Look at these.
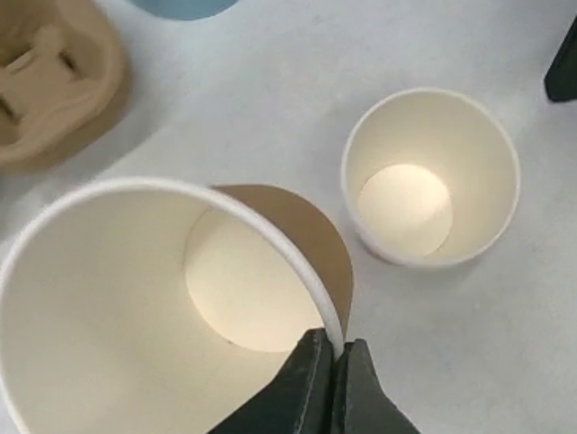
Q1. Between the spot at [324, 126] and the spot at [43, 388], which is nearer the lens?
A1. the spot at [43, 388]

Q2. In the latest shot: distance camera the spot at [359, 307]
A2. 15.2in

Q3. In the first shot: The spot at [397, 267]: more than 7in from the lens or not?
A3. yes

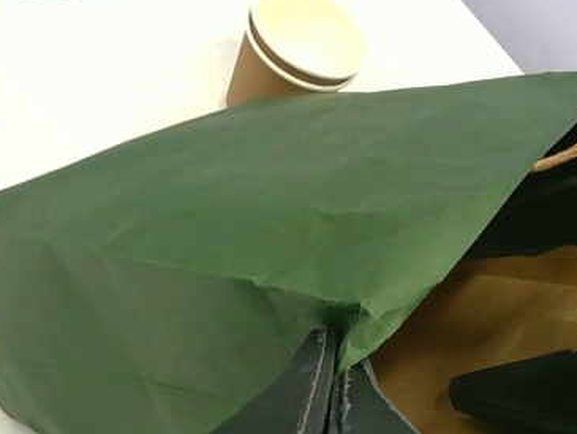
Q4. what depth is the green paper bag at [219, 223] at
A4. 7.4in

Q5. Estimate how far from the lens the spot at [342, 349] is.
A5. 5.0in

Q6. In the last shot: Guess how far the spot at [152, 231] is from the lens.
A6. 7.8in

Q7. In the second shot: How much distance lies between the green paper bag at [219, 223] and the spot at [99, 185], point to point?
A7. 3.6in

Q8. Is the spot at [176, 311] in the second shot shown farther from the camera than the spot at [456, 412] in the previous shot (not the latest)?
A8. no

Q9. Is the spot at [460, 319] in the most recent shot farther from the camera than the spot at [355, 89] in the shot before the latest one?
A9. no

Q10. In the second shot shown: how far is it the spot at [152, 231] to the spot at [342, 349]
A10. 3.6in

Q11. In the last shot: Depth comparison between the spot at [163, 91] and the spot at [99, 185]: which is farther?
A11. the spot at [163, 91]

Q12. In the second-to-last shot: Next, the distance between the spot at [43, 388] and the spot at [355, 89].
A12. 12.0in

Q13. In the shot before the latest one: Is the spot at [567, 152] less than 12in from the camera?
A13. no

